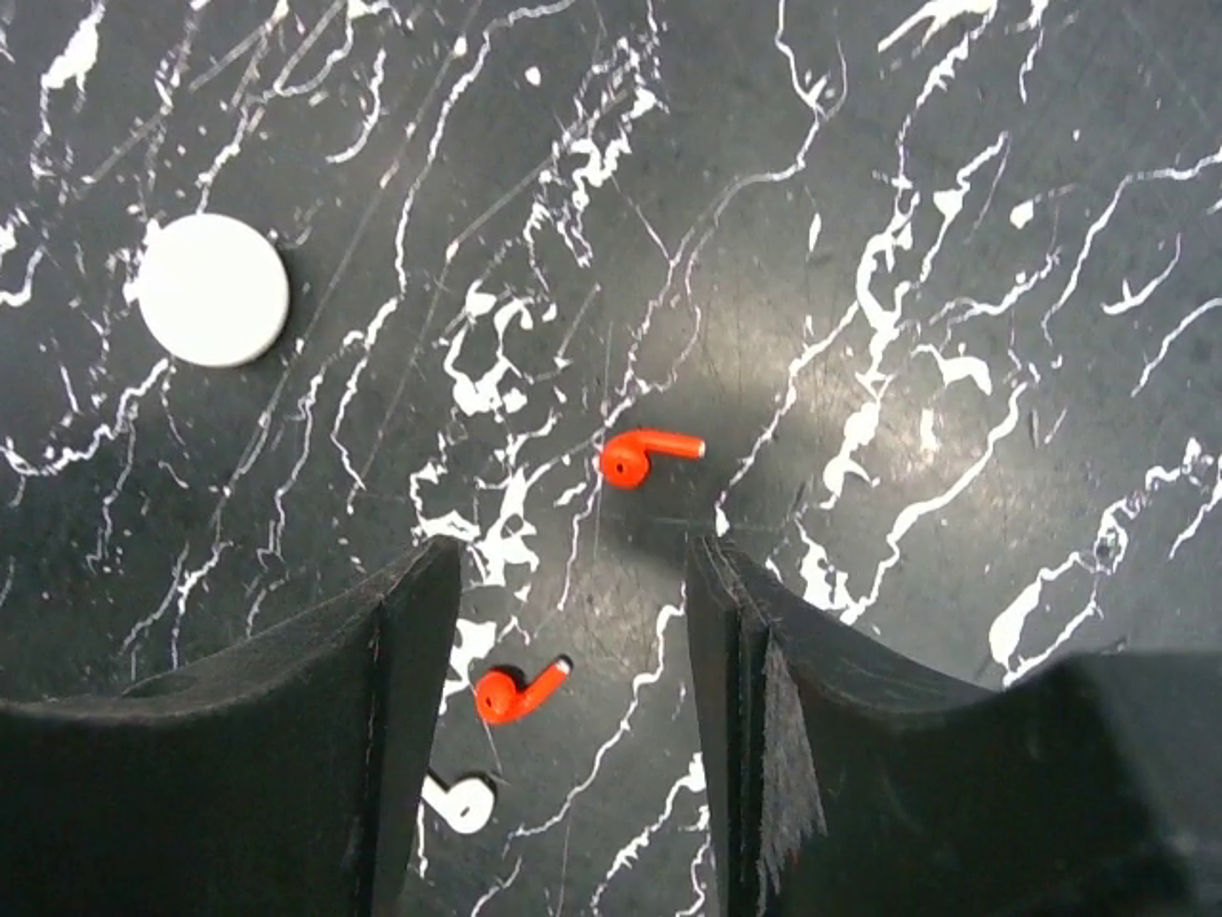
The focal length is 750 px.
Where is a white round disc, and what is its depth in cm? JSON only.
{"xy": [214, 281], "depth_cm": 24.7}
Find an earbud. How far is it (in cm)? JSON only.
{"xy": [625, 453], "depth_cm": 23.2}
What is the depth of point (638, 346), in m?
0.239
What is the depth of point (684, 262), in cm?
23.5
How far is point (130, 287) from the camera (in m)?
0.267
